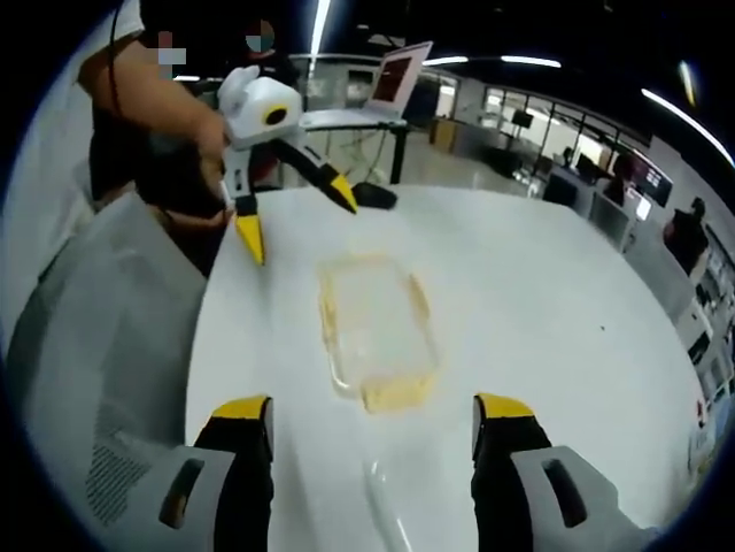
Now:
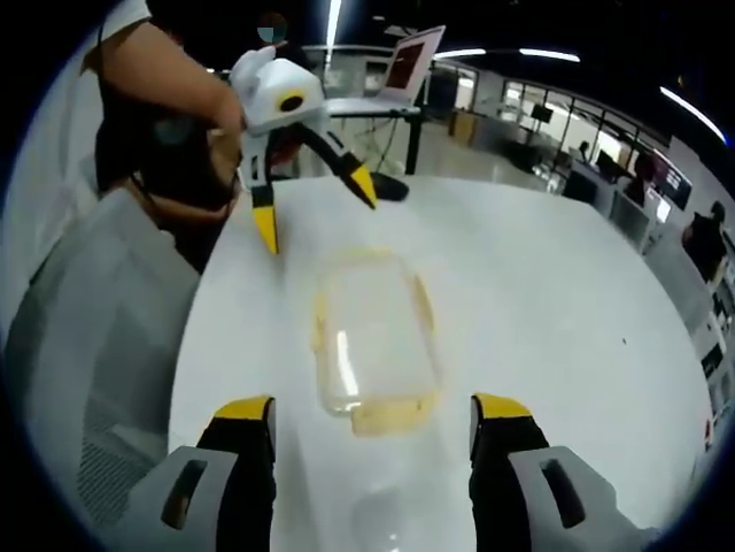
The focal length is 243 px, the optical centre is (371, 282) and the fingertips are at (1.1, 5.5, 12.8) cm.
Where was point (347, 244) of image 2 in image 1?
[343, 248]
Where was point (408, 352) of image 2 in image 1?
[408, 341]
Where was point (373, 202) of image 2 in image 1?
[356, 210]
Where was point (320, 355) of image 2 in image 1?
[332, 344]
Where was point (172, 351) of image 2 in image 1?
[184, 355]
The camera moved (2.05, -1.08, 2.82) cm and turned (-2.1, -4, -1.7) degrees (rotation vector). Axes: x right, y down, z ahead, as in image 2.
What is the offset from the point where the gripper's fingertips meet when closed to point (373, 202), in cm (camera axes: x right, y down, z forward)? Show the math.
Same point in image 1: (356, 210)
Lens distortion: small
Corrected for the turn = (356, 210) rotated by (2.1, 4, 1.7) degrees = (375, 200)
Parallax in x = 375 − 373 = 2 px, too small to triangulate
Depth ≈ 25.1 cm
Right of the camera ≈ 0.2 cm
Down from the camera ≈ -8.5 cm
From the fingertips = (right, down, depth) − fingertips = (0.2, -8.5, 25.1) − (1.1, 5.5, 12.8) = (-0.9, -14.0, 12.3) cm
Between the fingers? no
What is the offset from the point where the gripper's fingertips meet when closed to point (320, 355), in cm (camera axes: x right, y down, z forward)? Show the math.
Same point in image 1: (332, 344)
Lens distortion: small
Corrected for the turn = (332, 344) rotated by (2.1, 4, 1.7) degrees = (348, 333)
Parallax in x = 348 − 320 = 28 px
Pixels from centre = 348 − 371 = -23 px
Depth = (focal length × move right − pixels from centre × move ahead) ÷ parallax = (243 × 2.05 − (-23) × 2.82) ÷ 28 = (498.15 − (-64.86)) ÷ 28 = 563.01 ÷ 28 = 20.1 cm
Right of the camera ≈ -4.4 cm
Down from the camera ≈ 6.3 cm
From the fingertips = (right, down, depth) − fingertips = (-4.4, 6.3, 20.1) − (1.1, 5.5, 12.8) = (-5.5, 0.8, 7.3) cm
Between the fingers? no
